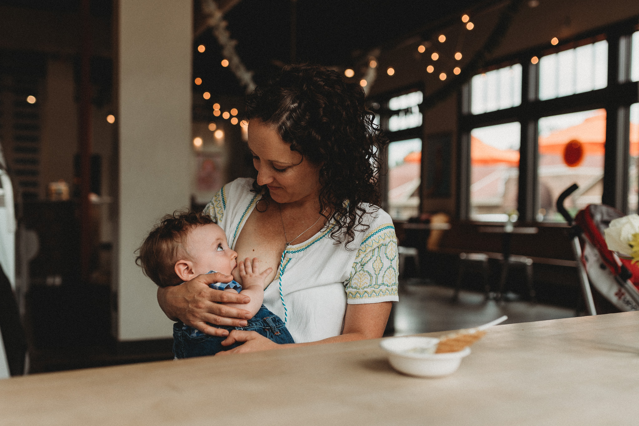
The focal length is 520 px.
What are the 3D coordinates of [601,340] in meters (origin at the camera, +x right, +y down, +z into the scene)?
(0.64, 0.29, 1.17)

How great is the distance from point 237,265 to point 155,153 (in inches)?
113

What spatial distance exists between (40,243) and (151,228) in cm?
420

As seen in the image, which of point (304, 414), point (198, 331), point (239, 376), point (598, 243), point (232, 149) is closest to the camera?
point (304, 414)

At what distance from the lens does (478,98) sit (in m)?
8.94

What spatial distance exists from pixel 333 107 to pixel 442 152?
844 centimetres

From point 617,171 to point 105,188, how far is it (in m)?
11.7

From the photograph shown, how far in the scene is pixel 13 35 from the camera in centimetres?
971

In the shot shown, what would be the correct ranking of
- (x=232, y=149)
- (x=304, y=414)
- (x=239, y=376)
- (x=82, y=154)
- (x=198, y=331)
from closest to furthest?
1. (x=304, y=414)
2. (x=239, y=376)
3. (x=198, y=331)
4. (x=82, y=154)
5. (x=232, y=149)

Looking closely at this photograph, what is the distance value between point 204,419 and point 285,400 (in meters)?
0.12

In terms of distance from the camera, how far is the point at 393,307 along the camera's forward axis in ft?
17.4

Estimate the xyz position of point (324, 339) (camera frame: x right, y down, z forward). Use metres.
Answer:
(0.01, 0.32, 1.30)

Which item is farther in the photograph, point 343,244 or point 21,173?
point 21,173

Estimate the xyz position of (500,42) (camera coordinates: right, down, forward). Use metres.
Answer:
(2.08, -1.96, 5.94)

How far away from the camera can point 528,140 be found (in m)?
8.04

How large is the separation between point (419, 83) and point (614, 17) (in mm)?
3864

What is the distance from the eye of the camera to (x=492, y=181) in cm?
884

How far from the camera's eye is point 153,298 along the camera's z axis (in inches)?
163

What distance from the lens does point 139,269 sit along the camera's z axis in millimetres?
4137

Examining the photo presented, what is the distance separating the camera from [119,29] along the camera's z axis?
4.03 meters

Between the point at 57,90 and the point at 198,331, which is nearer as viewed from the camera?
the point at 198,331

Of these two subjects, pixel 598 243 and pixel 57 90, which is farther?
pixel 57 90

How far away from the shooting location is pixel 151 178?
4.14 meters
